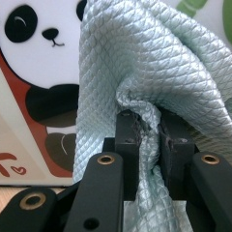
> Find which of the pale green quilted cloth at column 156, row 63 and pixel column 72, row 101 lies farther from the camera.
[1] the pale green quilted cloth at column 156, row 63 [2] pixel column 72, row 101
2
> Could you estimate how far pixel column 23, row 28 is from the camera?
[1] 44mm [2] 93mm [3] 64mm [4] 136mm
2
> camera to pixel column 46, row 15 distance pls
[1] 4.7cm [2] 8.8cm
2
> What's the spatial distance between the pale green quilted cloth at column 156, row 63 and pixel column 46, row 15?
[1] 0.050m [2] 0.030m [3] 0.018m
1
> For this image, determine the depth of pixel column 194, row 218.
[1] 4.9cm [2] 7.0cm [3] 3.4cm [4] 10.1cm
2
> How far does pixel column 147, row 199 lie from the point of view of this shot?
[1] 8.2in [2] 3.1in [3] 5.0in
2
